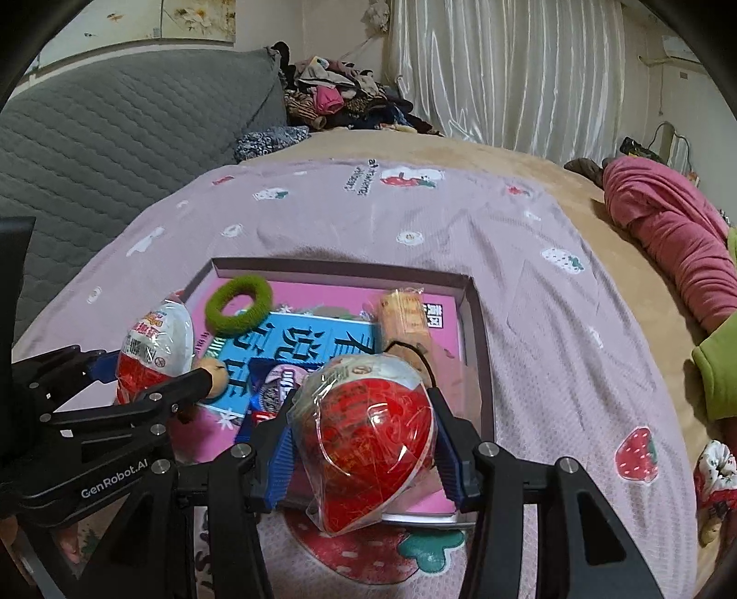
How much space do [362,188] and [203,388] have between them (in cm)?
47.6

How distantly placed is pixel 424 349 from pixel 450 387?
0.095 feet

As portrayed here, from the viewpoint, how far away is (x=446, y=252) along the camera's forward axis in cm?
33.6

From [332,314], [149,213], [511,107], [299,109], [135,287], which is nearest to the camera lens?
[332,314]

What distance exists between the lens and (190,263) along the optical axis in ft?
1.142

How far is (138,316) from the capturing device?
0.907 ft

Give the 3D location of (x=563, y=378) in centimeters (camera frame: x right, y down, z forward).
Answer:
(18.5, 5.3, 21.5)

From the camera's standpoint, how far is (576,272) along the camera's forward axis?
1.073 ft

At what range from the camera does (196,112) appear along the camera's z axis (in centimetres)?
65.9

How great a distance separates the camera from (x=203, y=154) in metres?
0.755

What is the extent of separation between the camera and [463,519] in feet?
0.417

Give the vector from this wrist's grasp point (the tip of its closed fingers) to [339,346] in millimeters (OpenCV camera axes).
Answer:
(-24, -15, 121)

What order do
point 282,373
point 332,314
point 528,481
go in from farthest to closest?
1. point 332,314
2. point 282,373
3. point 528,481

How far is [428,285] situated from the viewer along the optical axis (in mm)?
287

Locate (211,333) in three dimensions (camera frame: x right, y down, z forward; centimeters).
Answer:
(-16.0, 1.2, 26.3)

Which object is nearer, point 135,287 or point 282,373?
point 282,373

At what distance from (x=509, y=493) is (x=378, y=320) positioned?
20.7 cm

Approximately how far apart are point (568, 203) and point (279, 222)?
0.725 meters

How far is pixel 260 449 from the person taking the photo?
76 mm

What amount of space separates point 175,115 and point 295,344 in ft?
3.132

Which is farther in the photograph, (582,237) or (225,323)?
(582,237)

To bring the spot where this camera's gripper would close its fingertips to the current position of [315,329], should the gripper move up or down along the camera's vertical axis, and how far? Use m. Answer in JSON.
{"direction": "up", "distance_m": 0.030}

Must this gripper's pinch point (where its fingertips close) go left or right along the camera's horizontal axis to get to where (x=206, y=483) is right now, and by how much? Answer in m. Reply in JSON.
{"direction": "left", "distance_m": 0.046}

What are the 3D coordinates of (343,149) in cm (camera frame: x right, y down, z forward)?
(-7.7, -59.7, 84.6)

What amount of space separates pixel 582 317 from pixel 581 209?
0.523 meters

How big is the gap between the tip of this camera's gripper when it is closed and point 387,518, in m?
0.077

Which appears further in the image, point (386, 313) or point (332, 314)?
point (332, 314)
